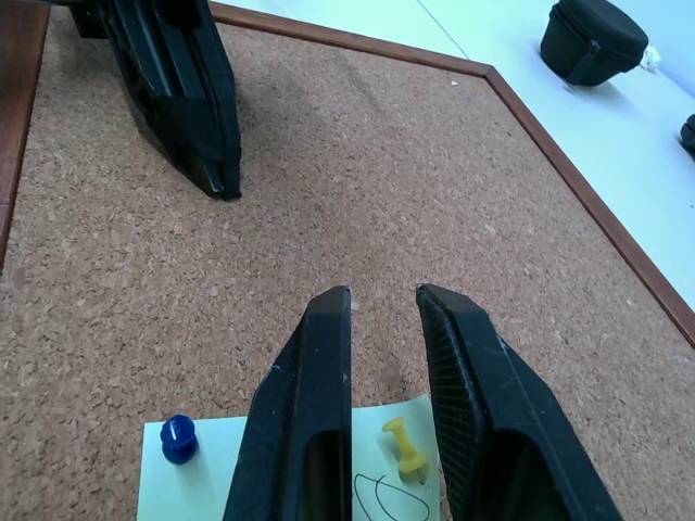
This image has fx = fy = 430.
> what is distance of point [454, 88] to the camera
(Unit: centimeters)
Roughly 27.5 cm.
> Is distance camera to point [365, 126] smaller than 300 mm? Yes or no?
Yes.
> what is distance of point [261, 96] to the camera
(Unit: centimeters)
Roughly 19.7 cm.
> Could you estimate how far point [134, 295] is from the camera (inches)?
Roughly 4.6 in.
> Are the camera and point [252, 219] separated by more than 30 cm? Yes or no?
No.
